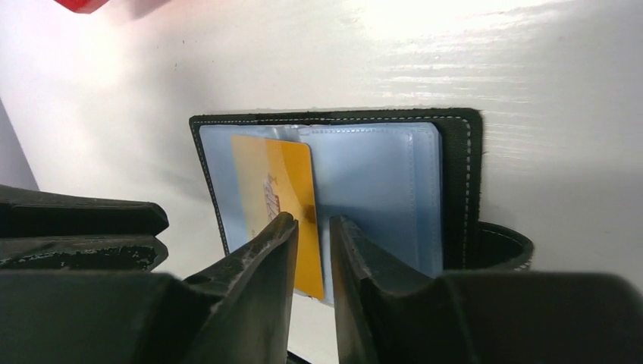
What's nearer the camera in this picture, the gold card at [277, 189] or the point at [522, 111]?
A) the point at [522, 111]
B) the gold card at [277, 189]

A)

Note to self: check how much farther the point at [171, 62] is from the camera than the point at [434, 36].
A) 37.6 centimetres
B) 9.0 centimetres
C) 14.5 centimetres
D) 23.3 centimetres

B)

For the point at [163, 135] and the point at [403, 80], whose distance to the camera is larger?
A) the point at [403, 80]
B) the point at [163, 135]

B)

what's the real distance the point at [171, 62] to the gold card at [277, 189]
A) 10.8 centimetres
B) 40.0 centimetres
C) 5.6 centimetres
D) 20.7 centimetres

A)

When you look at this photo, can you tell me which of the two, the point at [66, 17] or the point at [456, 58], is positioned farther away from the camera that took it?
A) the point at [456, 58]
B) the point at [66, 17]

B)

